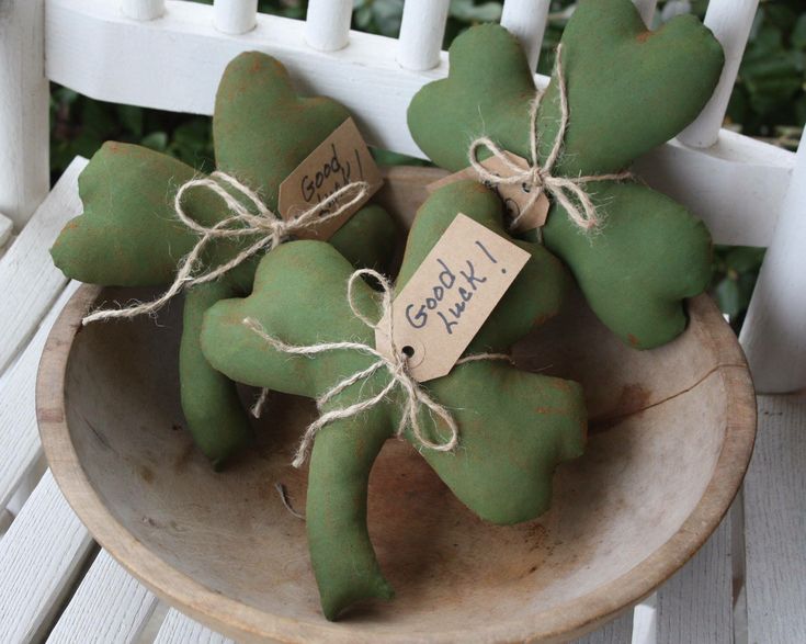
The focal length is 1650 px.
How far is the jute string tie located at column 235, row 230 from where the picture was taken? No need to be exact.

Around 85 centimeters.

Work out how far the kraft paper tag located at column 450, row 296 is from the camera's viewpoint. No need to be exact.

Around 80 centimeters.

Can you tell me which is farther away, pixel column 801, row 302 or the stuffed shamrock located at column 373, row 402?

Pixel column 801, row 302.

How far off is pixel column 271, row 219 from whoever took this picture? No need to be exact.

Around 86 centimeters.

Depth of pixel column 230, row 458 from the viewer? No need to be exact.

Around 89 centimeters.

